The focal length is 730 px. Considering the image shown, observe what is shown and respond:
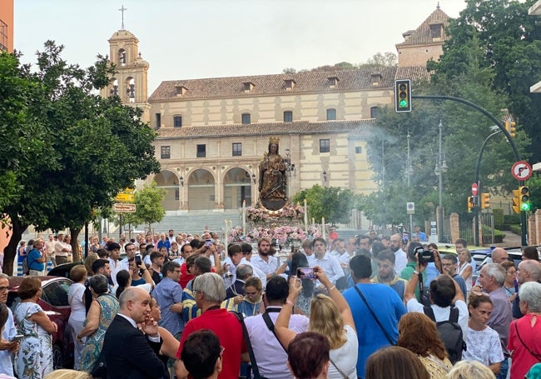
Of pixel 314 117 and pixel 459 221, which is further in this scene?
pixel 314 117

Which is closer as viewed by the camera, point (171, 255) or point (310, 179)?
point (171, 255)

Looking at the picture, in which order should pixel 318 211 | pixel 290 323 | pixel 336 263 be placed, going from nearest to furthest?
1. pixel 290 323
2. pixel 336 263
3. pixel 318 211

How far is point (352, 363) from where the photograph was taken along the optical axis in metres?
5.22

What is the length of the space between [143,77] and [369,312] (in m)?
72.6

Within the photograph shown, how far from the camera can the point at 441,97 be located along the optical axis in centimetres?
1970

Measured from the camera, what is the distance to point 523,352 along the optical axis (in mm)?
5719

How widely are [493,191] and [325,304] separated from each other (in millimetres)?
40045

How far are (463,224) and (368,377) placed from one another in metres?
39.4

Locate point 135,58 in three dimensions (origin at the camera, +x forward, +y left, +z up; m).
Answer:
(75.75, 14.09, 13.61)

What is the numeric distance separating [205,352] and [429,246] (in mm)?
7956

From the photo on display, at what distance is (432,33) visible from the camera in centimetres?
7394

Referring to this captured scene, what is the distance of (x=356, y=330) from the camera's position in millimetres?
6090

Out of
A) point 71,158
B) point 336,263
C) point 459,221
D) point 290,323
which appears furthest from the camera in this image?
point 459,221

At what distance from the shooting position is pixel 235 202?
253 ft

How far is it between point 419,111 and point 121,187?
30.8 meters

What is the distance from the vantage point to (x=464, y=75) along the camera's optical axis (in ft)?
146

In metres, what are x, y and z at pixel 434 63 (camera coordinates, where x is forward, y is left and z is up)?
(50.44, -11.40, 8.72)

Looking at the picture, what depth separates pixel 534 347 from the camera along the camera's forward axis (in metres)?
5.66

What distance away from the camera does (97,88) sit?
963 inches

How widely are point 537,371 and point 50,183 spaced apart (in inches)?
668

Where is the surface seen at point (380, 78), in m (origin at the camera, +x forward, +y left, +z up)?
(76.81, -11.65, 11.69)

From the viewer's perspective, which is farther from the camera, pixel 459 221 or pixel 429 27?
pixel 429 27
